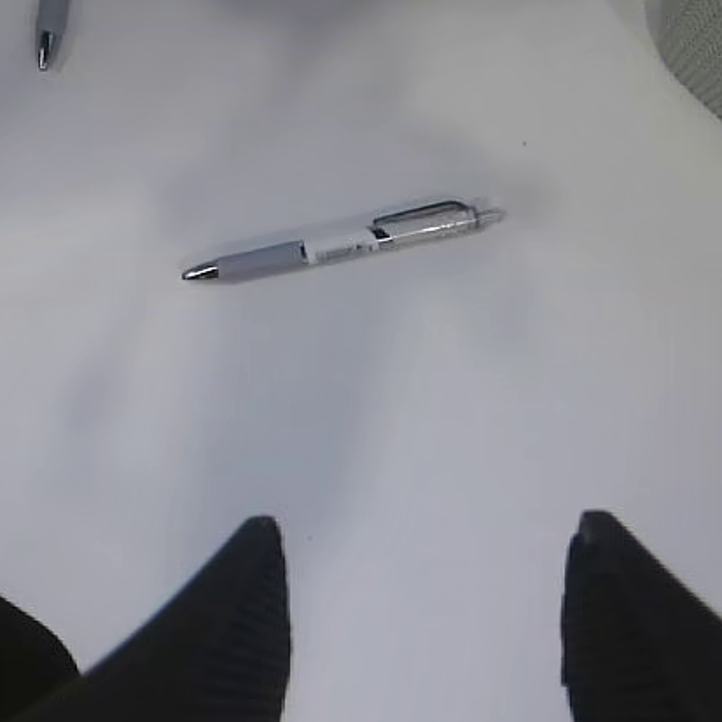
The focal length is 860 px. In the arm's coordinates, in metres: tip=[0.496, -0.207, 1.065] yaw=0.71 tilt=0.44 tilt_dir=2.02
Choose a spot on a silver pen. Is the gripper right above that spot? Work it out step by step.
Silver pen: at (441, 221)
Spot straight below the gripper: (340, 413)
Error right in the picture: about 0.047 m
Error up in the picture: about 0.090 m
Picture right, in the arm's axes = (cos(yaw), sin(yaw)) = (cos(0.71), sin(0.71)) = (0.758, 0.652)
Picture up, in the arm's axes = (-sin(yaw), cos(yaw)) = (-0.652, 0.758)
Move = error right * picture right + error up * picture up = 0.047 * (0.758, 0.652) + 0.090 * (-0.652, 0.758) = (-0.023, 0.099) m
Target = tip + move = (0.496, -0.207) + (-0.023, 0.099) = (0.473, -0.108) m
Length of the move = sqrt((-0.023)^2 + 0.099^2) = 0.102 m
Lined up (within 0.02 m)? 0.102 >= 0.02, so no
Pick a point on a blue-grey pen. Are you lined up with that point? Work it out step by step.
Blue-grey pen: at (62, 2)
Spot straight below the gripper: (340, 413)
Error right in the picture: about -0.123 m
Error up in the picture: about 0.186 m
Picture right, in the arm's axes = (cos(yaw), sin(yaw)) = (cos(0.71), sin(0.71)) = (0.758, 0.652)
Picture up, in the arm's axes = (-sin(yaw), cos(yaw)) = (-0.652, 0.758)
Move = error right * picture right + error up * picture up = -0.123 * (0.758, 0.652) + 0.186 * (-0.652, 0.758) = (-0.215, 0.061) m
Target = tip + move = (0.496, -0.207) + (-0.215, 0.061) = (0.281, -0.146) m
Length of the move = sqrt((-0.215)^2 + 0.061^2) = 0.223 m
Lined up (within 0.02 m)? 0.223 >= 0.02, so no
